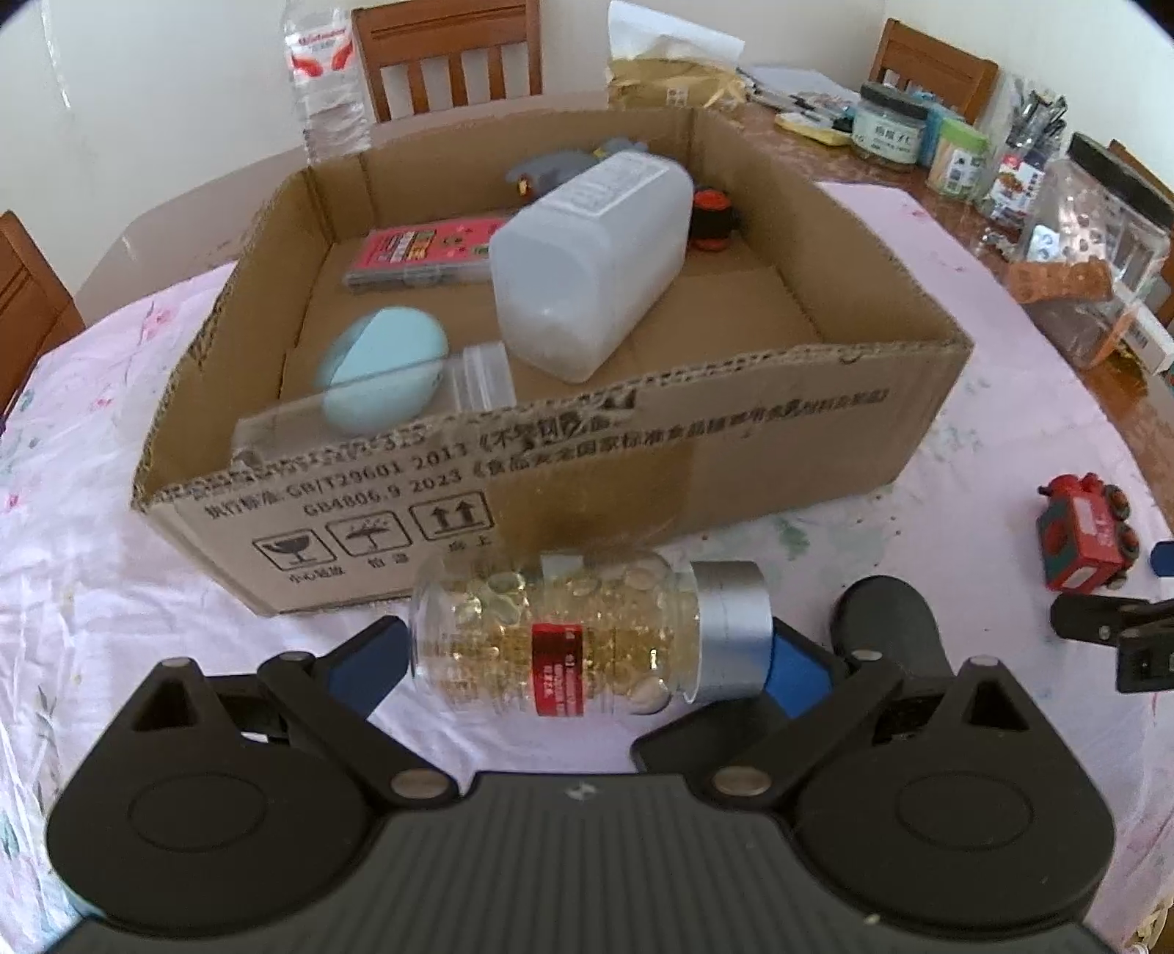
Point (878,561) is 0.000 m above the table.
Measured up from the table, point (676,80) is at 0.046 m.
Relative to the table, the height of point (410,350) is 0.037 m.
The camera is 0.164 m above the table.
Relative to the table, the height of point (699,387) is 0.076 m.
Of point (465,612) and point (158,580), point (158,580) is lower.
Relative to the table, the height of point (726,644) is 0.044 m.
